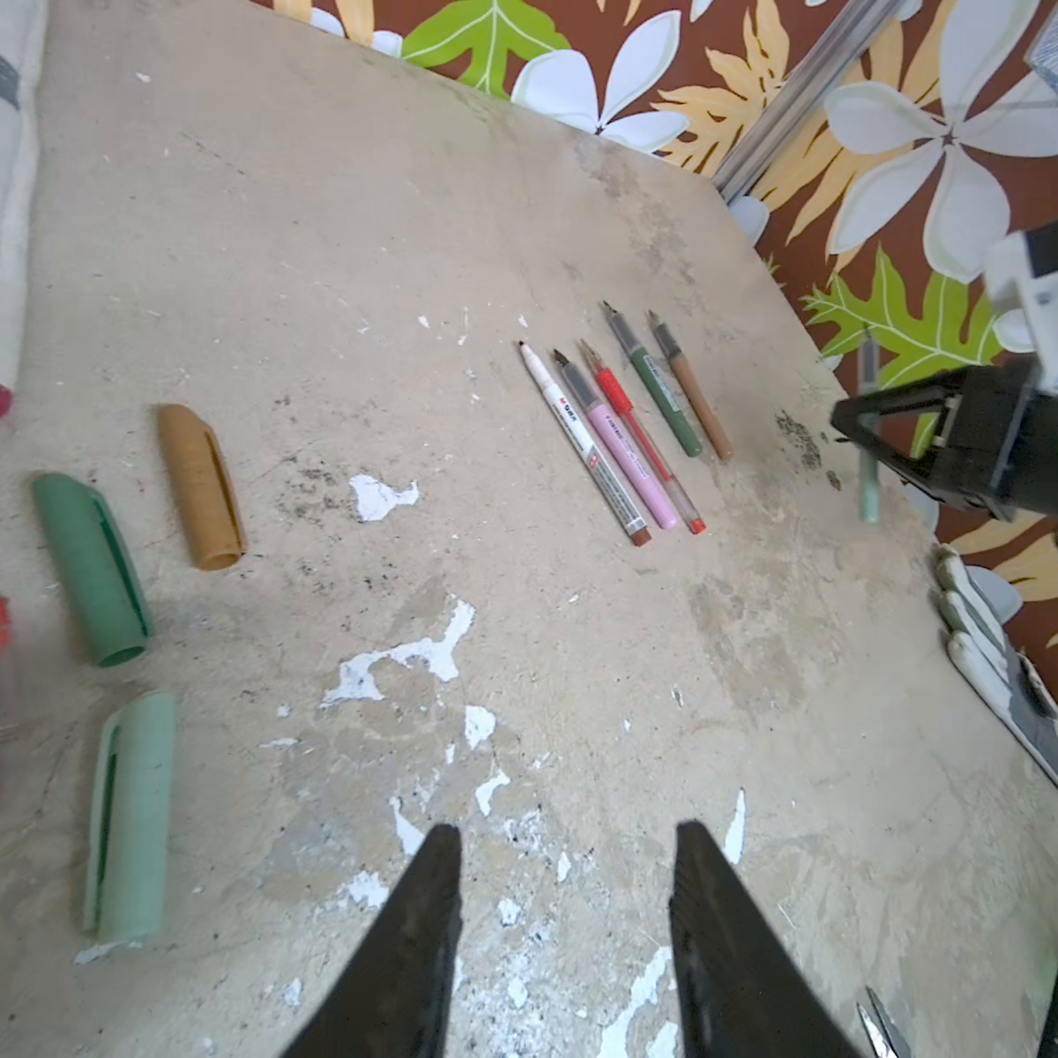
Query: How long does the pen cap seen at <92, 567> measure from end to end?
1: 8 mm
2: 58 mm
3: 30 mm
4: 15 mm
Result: 2
